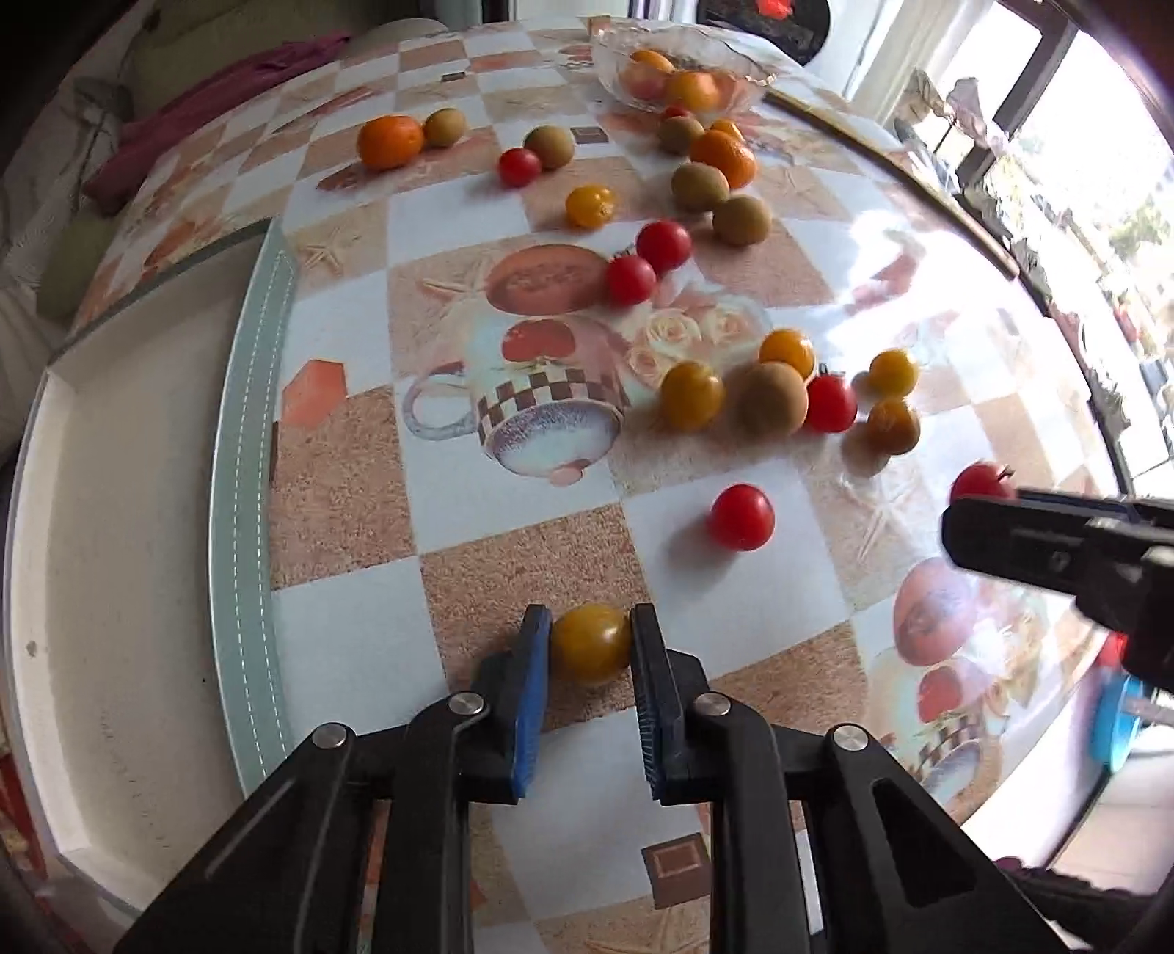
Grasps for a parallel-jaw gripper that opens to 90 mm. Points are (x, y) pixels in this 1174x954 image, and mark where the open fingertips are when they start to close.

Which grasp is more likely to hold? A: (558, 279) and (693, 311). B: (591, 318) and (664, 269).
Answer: A

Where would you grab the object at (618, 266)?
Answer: [[586, 285], [668, 293]]

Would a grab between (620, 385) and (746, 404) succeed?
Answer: No

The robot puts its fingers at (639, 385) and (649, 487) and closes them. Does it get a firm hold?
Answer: No

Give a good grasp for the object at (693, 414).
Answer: [[657, 352], [716, 462]]

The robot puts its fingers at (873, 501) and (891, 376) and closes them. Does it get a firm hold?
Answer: No

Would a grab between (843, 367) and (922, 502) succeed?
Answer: Yes

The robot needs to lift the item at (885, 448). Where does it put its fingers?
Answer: [[854, 387], [912, 481]]

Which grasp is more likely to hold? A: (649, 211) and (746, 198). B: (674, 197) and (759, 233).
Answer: A

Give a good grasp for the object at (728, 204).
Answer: [[650, 183], [784, 250]]

